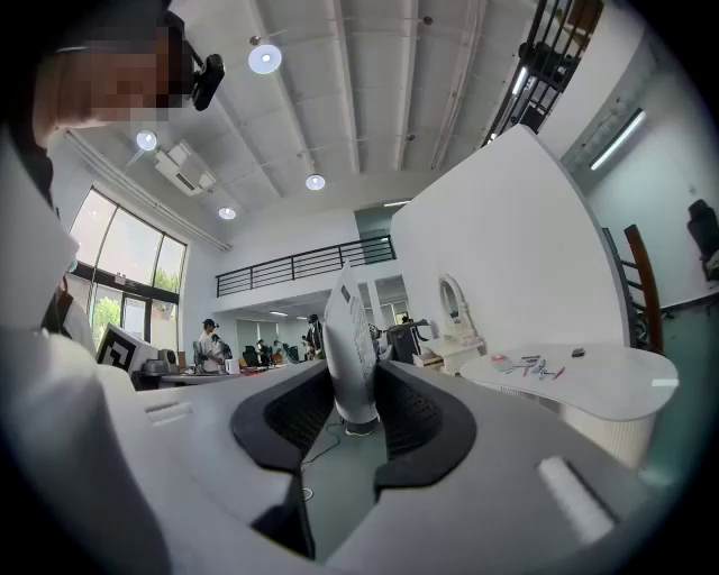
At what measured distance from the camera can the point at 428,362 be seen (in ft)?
5.30

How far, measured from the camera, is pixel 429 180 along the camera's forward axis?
5465mm

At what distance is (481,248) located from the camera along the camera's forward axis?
1338 mm

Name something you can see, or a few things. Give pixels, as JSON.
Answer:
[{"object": "white tube", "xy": [351, 343]}, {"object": "white table", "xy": [607, 388]}]

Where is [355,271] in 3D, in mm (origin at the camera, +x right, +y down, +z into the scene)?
(-102, -322, 4798)

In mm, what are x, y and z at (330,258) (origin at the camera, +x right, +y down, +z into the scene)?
(-855, -716, 5058)

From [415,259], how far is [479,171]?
2.26 m

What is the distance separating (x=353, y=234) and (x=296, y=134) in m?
3.32

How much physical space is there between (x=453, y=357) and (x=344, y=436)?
148.9 centimetres

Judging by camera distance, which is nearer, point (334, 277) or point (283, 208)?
point (334, 277)

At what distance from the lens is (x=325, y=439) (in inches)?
59.27

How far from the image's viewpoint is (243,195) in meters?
4.97

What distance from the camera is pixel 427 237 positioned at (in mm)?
2467

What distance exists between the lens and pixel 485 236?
1.24m

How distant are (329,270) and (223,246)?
4.42 metres

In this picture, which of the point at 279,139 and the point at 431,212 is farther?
the point at 279,139

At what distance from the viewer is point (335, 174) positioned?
17.934 feet

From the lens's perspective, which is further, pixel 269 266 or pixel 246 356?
pixel 269 266
